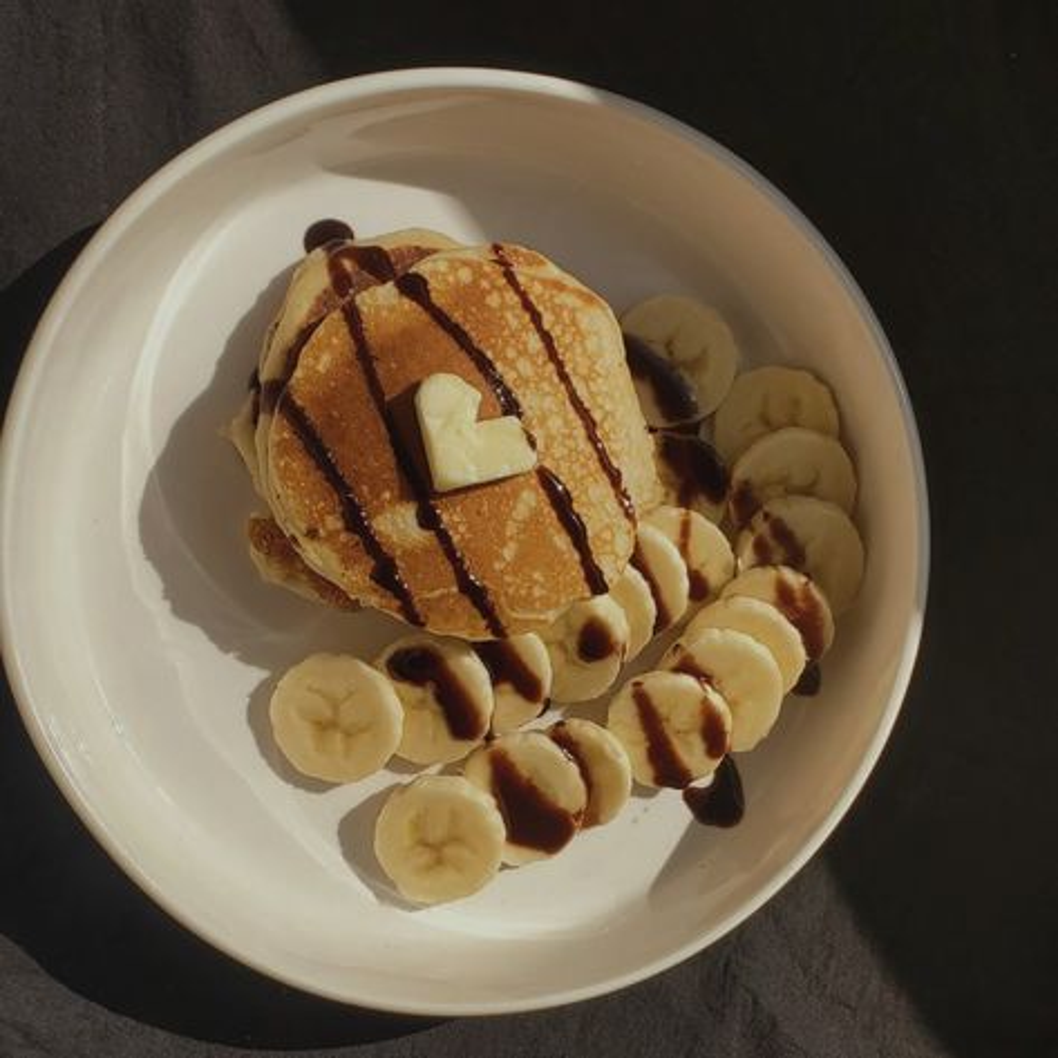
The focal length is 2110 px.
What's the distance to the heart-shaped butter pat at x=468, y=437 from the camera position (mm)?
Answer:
The depth is 481 millimetres.
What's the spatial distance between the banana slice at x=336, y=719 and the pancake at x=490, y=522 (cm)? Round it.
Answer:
It comes to 6 centimetres.
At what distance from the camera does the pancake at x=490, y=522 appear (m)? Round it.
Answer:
Close to 0.50 metres.
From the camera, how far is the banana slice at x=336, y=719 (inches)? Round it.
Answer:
20 inches.
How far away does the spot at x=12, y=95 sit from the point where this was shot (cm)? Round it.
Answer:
51 centimetres from the camera.
